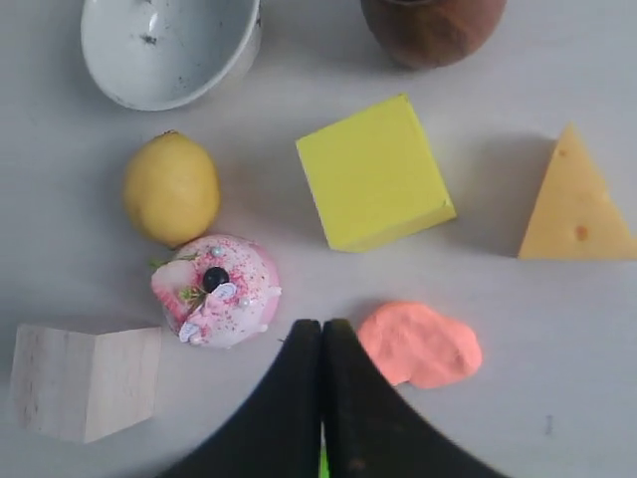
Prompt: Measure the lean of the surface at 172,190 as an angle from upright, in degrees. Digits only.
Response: 56

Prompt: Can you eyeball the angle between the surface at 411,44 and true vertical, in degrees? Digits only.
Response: 3

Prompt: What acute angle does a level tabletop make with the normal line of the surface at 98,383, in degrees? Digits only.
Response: 2

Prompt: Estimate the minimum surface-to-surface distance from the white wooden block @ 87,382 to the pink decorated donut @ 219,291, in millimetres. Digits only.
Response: 36

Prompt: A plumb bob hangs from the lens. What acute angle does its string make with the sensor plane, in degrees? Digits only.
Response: 70

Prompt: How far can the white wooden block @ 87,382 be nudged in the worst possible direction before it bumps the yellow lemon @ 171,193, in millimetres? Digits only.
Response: 57

